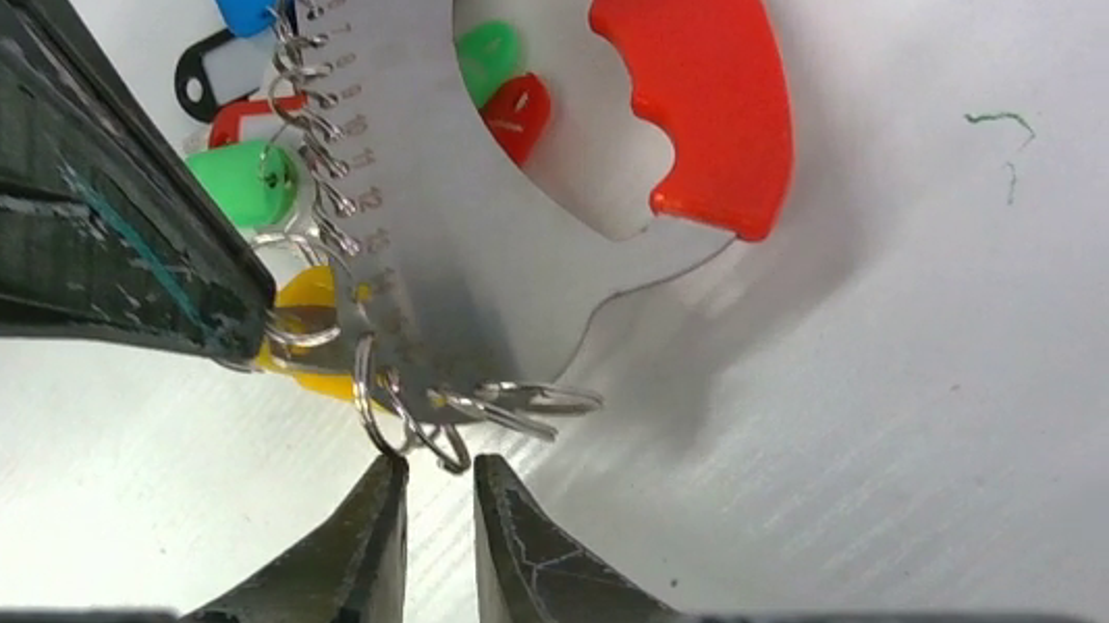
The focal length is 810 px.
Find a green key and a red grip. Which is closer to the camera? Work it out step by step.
Green key: pixel (254, 192), depth ≈ 19.8 cm
Red grip: pixel (680, 9), depth ≈ 15.0 cm
Compare the depths: 15.0 < 19.8
Closer to the camera: red grip
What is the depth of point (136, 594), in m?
0.219
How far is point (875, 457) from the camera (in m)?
0.141
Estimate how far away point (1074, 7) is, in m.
0.136
